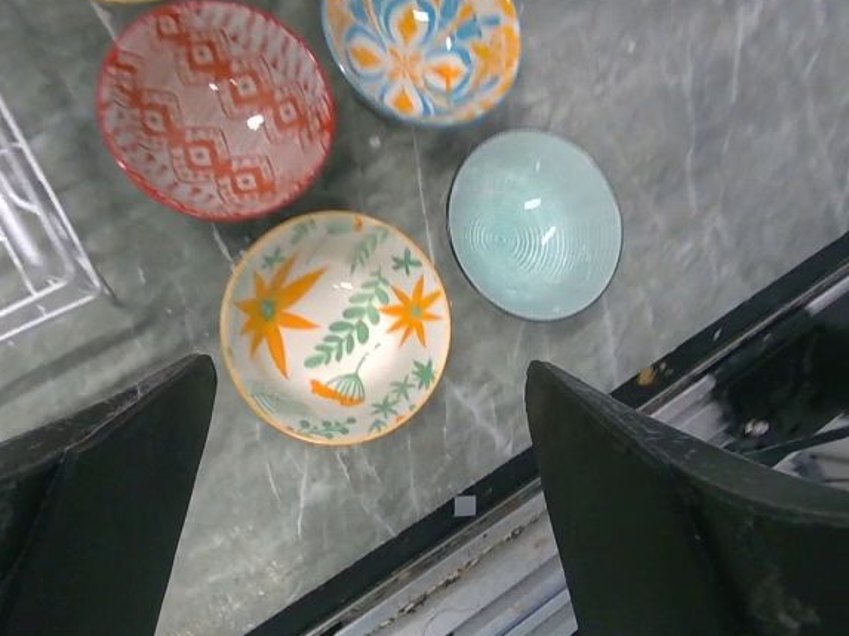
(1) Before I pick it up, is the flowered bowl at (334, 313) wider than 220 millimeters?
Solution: Nope.
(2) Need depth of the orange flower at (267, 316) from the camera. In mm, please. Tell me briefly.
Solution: Estimated at 330 millimeters.
